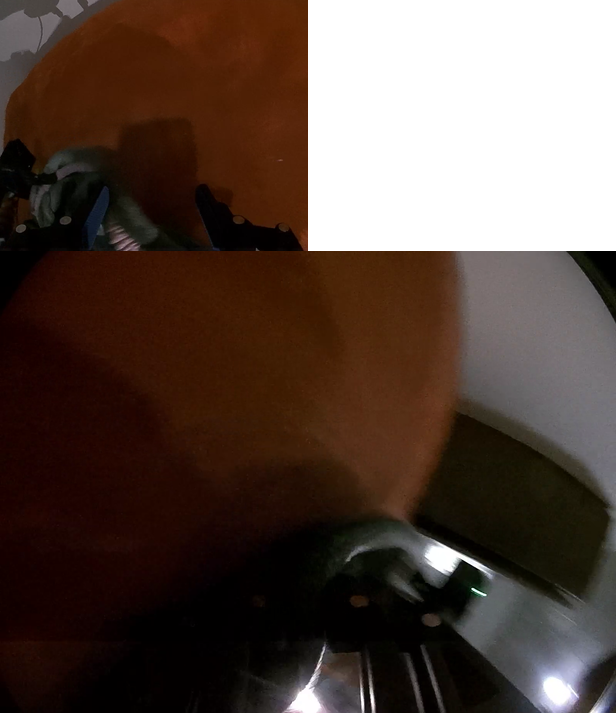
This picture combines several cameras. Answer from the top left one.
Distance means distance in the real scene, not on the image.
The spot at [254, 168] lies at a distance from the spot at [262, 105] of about 7 centimeters.
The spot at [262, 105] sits 16 centimeters from the camera.
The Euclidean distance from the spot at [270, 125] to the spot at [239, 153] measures 5 centimeters.
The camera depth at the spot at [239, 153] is 16 centimeters.
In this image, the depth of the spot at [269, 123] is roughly 15 centimeters.
